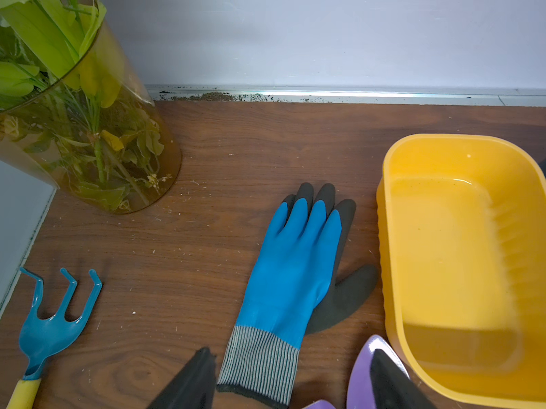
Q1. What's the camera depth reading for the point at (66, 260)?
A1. 0.317 m

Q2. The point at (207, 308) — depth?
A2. 0.271 m

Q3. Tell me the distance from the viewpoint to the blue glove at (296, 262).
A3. 0.264 m

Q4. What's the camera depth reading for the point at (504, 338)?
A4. 0.221 m

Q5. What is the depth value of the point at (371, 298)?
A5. 0.255 m

